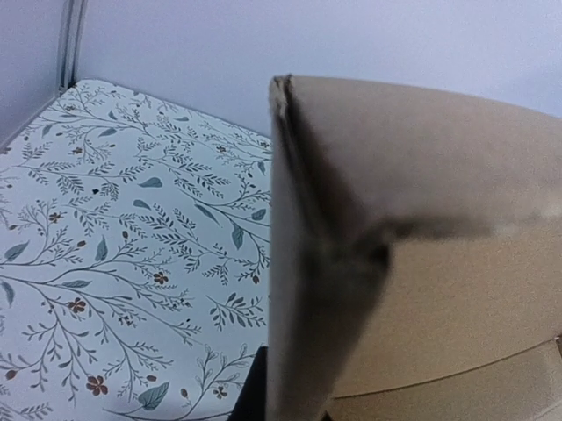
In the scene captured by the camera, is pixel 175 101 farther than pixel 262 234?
Yes

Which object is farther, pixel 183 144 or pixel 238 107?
pixel 238 107

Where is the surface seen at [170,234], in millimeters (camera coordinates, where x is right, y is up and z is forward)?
(-122, -32, 324)

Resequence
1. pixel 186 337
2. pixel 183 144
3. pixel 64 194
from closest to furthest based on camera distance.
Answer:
pixel 186 337
pixel 64 194
pixel 183 144

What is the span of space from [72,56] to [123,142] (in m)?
0.23

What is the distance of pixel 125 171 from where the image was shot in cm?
35.1

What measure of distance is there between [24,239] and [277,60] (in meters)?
0.44

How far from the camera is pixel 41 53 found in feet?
1.09

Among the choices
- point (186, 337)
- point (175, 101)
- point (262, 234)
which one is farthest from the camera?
point (175, 101)

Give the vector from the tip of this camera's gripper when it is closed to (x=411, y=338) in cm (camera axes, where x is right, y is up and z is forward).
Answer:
(6.2, -1.0, 2.9)

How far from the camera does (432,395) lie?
0.15m

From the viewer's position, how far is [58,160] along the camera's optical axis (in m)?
0.31

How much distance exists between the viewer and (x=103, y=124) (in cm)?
38.7

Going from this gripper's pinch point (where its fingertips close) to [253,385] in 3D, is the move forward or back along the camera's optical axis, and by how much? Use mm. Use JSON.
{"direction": "back", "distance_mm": 21}

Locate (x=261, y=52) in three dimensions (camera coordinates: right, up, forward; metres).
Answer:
(-0.028, 0.251, 0.444)

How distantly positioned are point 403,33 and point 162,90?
0.43m

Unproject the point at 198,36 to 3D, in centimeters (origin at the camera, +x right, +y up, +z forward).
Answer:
(-13.0, 27.5, 42.1)

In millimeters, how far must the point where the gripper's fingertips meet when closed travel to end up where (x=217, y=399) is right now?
189

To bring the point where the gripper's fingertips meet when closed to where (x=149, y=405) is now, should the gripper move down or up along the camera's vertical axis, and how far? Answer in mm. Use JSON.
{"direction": "down", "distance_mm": 115}

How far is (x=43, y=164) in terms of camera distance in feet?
0.97

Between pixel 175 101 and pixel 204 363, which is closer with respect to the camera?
pixel 204 363

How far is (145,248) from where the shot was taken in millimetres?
297

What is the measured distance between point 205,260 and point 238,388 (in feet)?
0.47

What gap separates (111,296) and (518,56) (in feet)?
2.43

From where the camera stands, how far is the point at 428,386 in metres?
0.16

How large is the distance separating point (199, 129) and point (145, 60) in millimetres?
162

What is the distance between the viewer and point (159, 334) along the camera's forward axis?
0.802 ft
